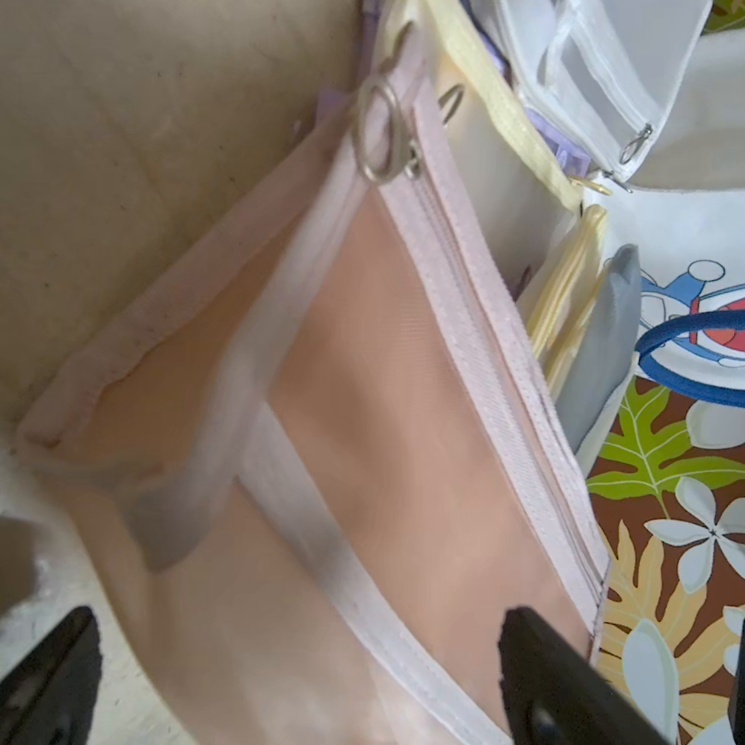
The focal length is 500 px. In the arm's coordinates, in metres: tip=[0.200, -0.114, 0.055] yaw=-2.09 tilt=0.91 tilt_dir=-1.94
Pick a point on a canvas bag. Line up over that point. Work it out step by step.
Canvas bag: at (368, 354)
Spot straight below the gripper: (160, 538)
Gap right in the picture: about 0.026 m
Gap up in the picture: about 0.046 m
Picture right, in the arm's axes = (cos(yaw), sin(yaw)) = (cos(-2.09), sin(-2.09)) = (-0.496, -0.868)
Picture up, in the arm's axes = (-sin(yaw), cos(yaw)) = (0.868, -0.496)
Move = gap right * picture right + gap up * picture up = 0.026 * (-0.496, -0.868) + 0.046 * (0.868, -0.496) = (0.027, -0.045) m
Target = tip + move = (0.200, -0.114) + (0.027, -0.045) = (0.227, -0.159) m
Length of the move = sqrt(0.027^2 + (-0.045)^2) = 0.052 m
Lined up to begin with (within 0.02 m)? 0.052 >= 0.02, so no
